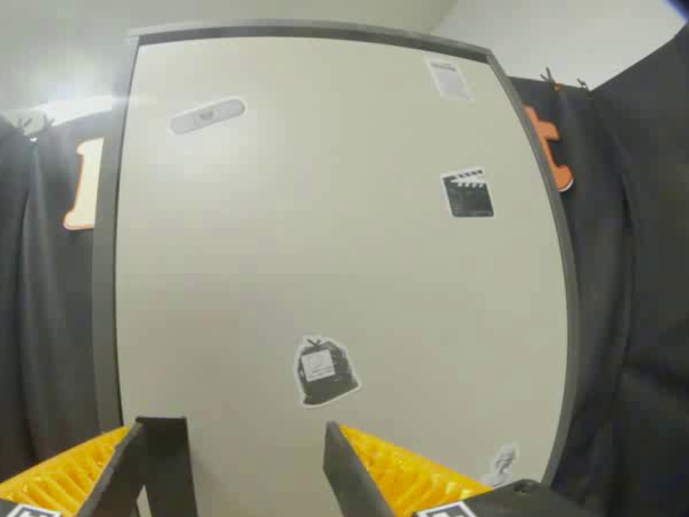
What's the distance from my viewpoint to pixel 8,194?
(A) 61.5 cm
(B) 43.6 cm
A
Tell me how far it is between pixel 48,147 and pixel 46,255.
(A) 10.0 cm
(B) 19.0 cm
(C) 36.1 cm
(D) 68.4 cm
C
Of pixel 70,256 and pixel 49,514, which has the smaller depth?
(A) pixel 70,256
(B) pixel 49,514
B
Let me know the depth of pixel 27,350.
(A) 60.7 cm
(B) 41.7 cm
A
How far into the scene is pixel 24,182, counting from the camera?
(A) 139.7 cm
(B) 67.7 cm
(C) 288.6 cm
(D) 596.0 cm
B
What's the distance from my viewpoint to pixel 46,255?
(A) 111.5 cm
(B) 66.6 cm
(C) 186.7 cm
B
